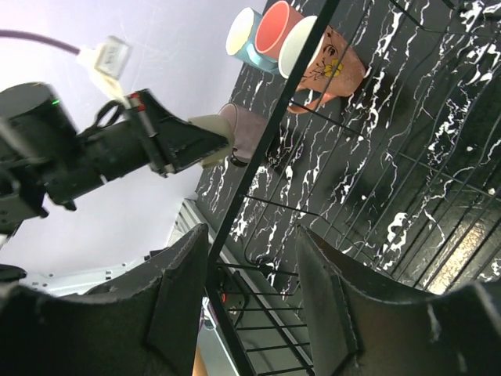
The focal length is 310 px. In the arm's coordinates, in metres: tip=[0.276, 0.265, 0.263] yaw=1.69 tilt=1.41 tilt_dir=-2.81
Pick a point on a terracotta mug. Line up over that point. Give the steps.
Terracotta mug: at (324, 66)
Where the gripper would land: (462, 276)
Gap right in the image ~ -0.052 m
Gap up in the image ~ 0.252 m
Image right, in the arm's axes = (cos(yaw), sin(yaw)) = (cos(1.69), sin(1.69)) = (-0.119, 0.993)
Image up, in the arm's axes = (-sin(yaw), cos(yaw)) = (-0.993, -0.119)
Move = gap right * image right + gap up * image up = -0.052 * (-0.119, 0.993) + 0.252 * (-0.993, -0.119) = (-0.244, -0.082) m
New position = tip + move = (0.276, 0.265) + (-0.244, -0.082) = (0.032, 0.183) m
Distance to move = sqrt((-0.244)**2 + (-0.082)**2) = 0.257 m
Lined up already (within 0.02 m)? 0.257 >= 0.02, so no
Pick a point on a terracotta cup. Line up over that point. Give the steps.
Terracotta cup: at (279, 19)
Where the gripper would land: (462, 276)
Gap right in the image ~ -0.114 m
Gap up in the image ~ 0.395 m
Image right, in the arm's axes = (cos(yaw), sin(yaw)) = (cos(1.69), sin(1.69)) = (-0.119, 0.993)
Image up, in the arm's axes = (-sin(yaw), cos(yaw)) = (-0.993, -0.119)
Move = gap right * image right + gap up * image up = -0.114 * (-0.119, 0.993) + 0.395 * (-0.993, -0.119) = (-0.379, -0.160) m
New position = tip + move = (0.276, 0.265) + (-0.379, -0.160) = (-0.103, 0.105) m
Distance to move = sqrt((-0.379)**2 + (-0.160)**2) = 0.411 m
Lined up already (within 0.02 m)? 0.411 >= 0.02, so no
